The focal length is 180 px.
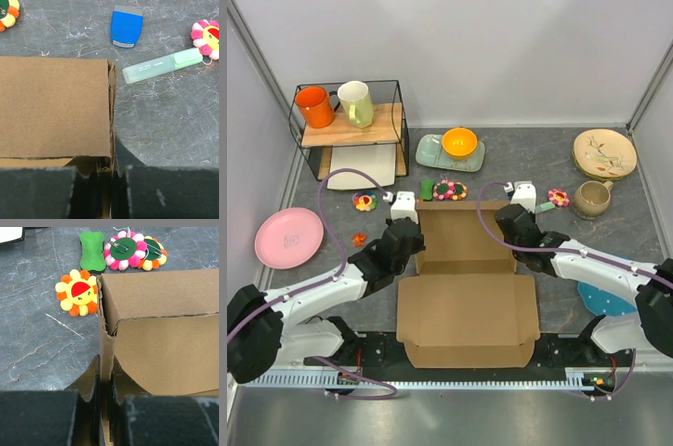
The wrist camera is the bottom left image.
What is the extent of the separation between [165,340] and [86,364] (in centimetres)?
12.2

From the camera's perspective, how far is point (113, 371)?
10.7 centimetres

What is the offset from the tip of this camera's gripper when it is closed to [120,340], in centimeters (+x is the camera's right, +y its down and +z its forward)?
(1.3, -1.5, 1.5)

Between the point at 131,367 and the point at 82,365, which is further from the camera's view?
the point at 82,365

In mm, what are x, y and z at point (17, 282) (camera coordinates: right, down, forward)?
(-141, -82, 271)

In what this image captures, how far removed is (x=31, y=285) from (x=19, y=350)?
102 mm

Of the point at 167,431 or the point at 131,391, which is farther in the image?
the point at 131,391

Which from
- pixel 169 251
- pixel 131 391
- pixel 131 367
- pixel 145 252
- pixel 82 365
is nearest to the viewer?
pixel 131 391

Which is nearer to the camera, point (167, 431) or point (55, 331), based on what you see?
point (167, 431)

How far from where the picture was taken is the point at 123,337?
0.537ft

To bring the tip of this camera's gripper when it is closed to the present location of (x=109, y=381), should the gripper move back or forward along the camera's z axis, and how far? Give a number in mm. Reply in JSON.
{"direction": "back", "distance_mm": 56}

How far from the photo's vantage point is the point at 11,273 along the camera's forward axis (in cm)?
27.4

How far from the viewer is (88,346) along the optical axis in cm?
25.8

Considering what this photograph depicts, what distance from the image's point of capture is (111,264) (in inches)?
11.22

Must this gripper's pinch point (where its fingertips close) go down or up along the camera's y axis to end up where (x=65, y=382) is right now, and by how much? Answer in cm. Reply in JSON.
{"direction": "down", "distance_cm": 4.4}

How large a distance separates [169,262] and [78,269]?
6.22 inches

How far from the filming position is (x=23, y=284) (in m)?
0.271

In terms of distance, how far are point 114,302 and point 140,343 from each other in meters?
0.086

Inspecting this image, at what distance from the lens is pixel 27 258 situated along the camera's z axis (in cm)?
28.3

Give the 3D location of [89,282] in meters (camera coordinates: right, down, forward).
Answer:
(-0.029, -0.079, 0.262)

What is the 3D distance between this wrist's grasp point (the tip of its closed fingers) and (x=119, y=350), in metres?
0.025

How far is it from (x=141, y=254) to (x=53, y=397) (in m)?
0.287

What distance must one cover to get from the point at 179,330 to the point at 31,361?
0.194 metres

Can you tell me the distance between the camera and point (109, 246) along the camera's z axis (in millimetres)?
290

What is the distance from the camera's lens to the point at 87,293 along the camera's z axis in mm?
258

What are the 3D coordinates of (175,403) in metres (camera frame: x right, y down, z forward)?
(0.012, 0.012, 0.033)

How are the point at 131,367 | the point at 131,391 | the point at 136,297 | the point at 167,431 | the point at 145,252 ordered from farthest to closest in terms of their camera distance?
the point at 145,252, the point at 131,367, the point at 136,297, the point at 131,391, the point at 167,431
